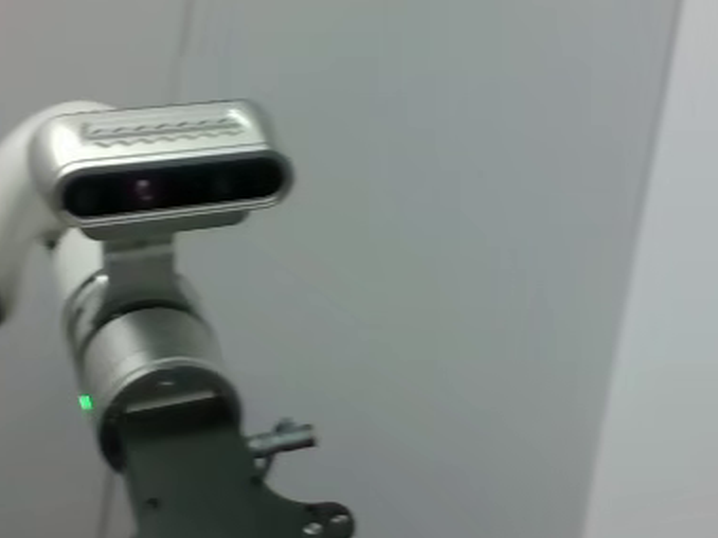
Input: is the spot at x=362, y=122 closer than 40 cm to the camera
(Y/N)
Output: N
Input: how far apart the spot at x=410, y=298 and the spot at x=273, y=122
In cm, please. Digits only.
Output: 17.4
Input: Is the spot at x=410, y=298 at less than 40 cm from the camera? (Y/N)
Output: N
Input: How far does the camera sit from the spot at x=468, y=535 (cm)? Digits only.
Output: 93.4
